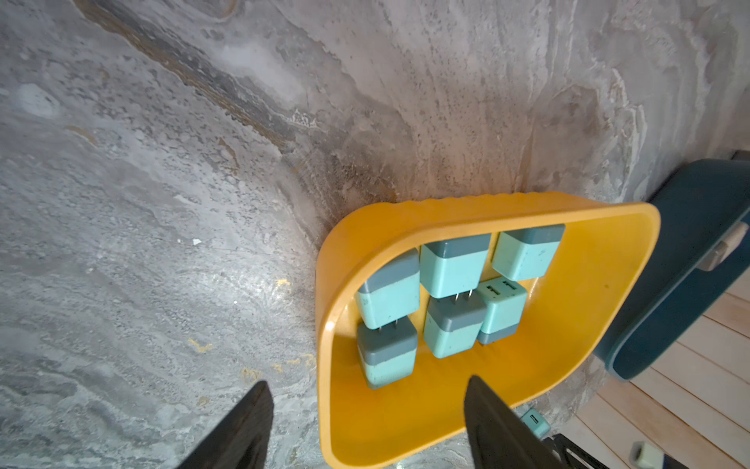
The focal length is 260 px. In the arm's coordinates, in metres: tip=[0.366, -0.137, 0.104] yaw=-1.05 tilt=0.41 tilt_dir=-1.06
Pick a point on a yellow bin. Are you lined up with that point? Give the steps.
Yellow bin: pixel (325, 325)
Spot straight below the gripper: (313, 263)
Gap right in the image ≈ -0.009 m, ignoring height (the point only appears right of the landing spot because of the viewpoint)
Gap up in the image ≈ 0.013 m, ignoring height (the point only appears below the landing spot because of the viewpoint)
Image right, in the arm's axes = (cos(yaw), sin(yaw)) = (cos(-1.05), sin(-1.05)) = (0.498, -0.867)
Image up, in the arm's axes = (-sin(yaw), cos(yaw)) = (0.867, 0.498)
Move = gap right × image right + gap up × image up = -0.009 × (0.498, -0.867) + 0.013 × (0.867, 0.498) = (0.007, 0.014) m
Target = tip + move = (0.366, -0.137) + (0.007, 0.014) = (0.373, -0.123) m
Distance to move = √(0.007² + 0.014²) = 0.016 m
Lined up (within 0.02 m)? 0.016 < 0.02, so yes
